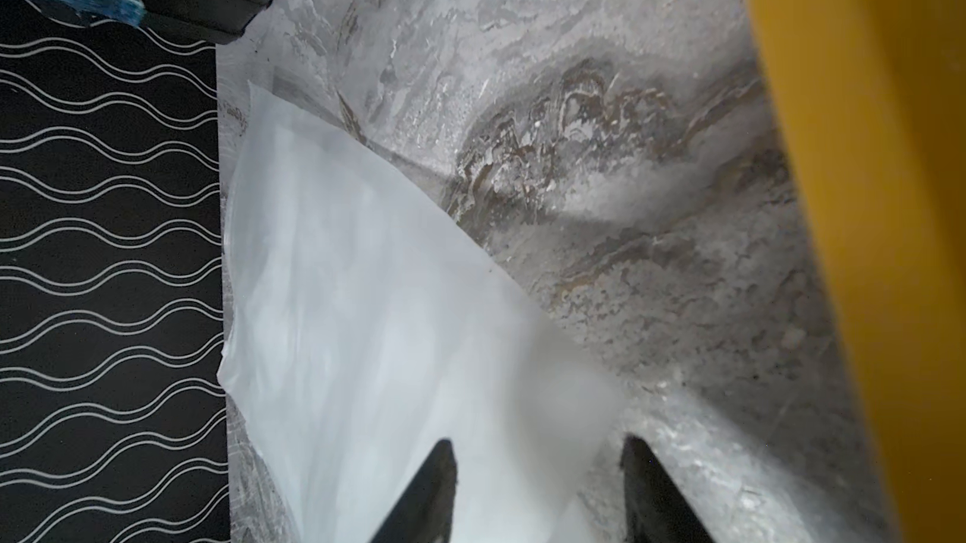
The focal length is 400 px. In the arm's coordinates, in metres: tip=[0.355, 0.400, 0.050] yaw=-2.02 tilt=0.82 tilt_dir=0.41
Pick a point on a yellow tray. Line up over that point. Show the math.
Yellow tray: at (947, 196)
Where the gripper would land: (620, 414)
Error right in the picture ≈ 0.072 m
Error up in the picture ≈ 0.057 m
Picture right, in the arm's axes = (cos(yaw), sin(yaw)) = (cos(-2.02), sin(-2.02)) = (-0.434, -0.901)
Picture up, in the arm's axes = (-sin(yaw), cos(yaw)) = (0.901, -0.434)
Move = error right × picture right + error up × picture up = 0.072 × (-0.434, -0.901) + 0.057 × (0.901, -0.434) = (0.020, -0.090) m
New position = tip + move = (0.355, 0.400) + (0.020, -0.090) = (0.375, 0.310) m
Distance to move = √(0.020² + (-0.090)²) = 0.092 m
Lined up before the move (within 0.02 m)? 0.092 ≥ 0.02, so no
